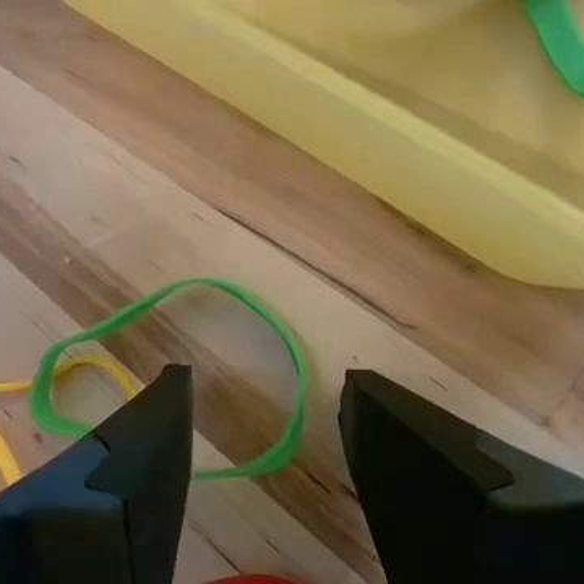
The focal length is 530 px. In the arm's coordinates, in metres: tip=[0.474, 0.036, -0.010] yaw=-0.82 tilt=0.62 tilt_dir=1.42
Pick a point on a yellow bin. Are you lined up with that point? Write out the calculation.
Yellow bin: pixel (576, 188)
Going straight down, the gripper lands at: (274, 383)
Error right in the picture ≈ 0.055 m
Error up in the picture ≈ 0.034 m
Picture right, in the arm's axes = (cos(yaw), sin(yaw)) = (cos(-0.82), sin(-0.82)) = (0.682, -0.731)
Picture up, in the arm's axes = (-sin(yaw), cos(yaw)) = (0.731, 0.682)
Move = error right × picture right + error up × picture up = 0.055 × (0.682, -0.731) + 0.034 × (0.731, 0.682) = (0.062, -0.017) m
Target = tip + move = (0.474, 0.036) + (0.062, -0.017) = (0.536, 0.019) m
Length of the move = √(0.062² + (-0.017)²) = 0.064 m
Lined up (within 0.02 m)? 0.064 ≥ 0.02, so no
